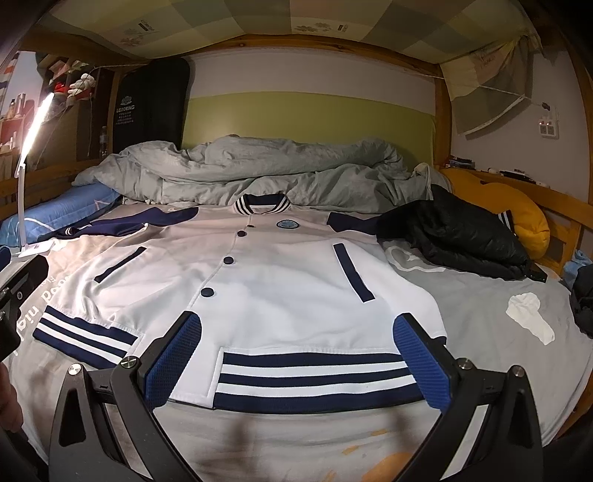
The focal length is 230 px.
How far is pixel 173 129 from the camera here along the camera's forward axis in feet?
3.252

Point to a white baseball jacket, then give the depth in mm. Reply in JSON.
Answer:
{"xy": [282, 289], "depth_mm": 283}

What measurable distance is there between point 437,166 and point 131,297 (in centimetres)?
149.0

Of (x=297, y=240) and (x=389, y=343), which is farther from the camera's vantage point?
(x=297, y=240)

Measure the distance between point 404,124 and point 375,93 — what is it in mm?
244

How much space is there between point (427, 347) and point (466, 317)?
0.818ft

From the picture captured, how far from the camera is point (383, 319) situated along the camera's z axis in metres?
0.234

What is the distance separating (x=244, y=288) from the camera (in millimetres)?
279

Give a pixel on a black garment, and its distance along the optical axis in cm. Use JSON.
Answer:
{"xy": [456, 233], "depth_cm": 34.3}

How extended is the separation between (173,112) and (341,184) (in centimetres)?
98.2

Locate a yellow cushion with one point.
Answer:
(522, 218)

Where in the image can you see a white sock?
(530, 315)

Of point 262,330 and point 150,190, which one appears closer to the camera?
point 262,330

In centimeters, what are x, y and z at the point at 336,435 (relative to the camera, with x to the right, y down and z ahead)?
(3.0, 13.9, 12.4)

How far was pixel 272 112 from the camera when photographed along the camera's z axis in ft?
3.407

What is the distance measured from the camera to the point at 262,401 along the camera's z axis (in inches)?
5.90

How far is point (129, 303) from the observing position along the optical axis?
0.736 ft

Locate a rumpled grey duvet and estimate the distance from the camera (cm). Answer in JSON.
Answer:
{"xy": [259, 171], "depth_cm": 78.6}

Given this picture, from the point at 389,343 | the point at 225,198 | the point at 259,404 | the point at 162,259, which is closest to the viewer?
the point at 259,404

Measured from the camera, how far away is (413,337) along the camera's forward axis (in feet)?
0.271

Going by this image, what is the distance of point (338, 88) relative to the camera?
0.996 meters

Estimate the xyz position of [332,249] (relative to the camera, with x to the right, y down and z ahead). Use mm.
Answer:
(64, 4, 393)
